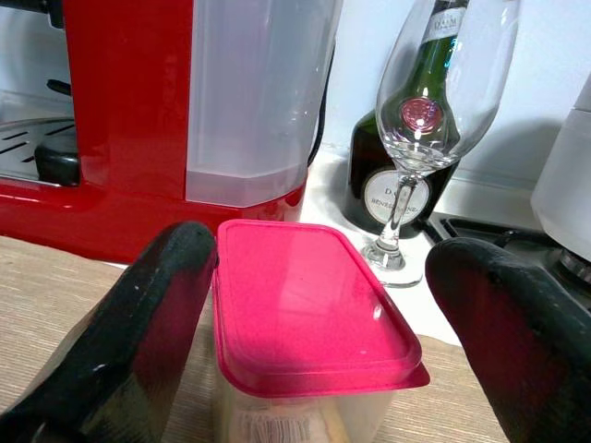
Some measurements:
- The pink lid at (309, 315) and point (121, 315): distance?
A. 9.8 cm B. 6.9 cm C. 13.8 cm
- B
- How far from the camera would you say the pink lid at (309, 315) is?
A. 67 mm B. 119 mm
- B
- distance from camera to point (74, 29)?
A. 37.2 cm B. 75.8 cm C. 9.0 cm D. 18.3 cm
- D
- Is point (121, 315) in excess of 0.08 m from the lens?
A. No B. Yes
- A
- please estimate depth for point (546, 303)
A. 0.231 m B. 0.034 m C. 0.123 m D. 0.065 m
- D
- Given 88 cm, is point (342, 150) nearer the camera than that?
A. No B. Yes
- B
